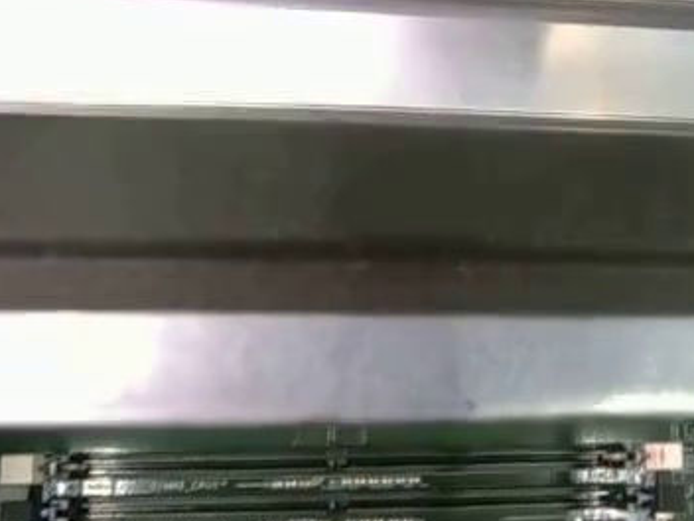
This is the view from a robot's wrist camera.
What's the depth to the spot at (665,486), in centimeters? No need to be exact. 18
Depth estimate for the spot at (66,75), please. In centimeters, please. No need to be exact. 24
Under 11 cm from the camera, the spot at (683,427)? no
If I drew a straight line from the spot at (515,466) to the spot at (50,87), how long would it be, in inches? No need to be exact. 7
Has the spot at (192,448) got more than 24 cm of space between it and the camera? no
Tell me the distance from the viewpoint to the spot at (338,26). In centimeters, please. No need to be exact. 25
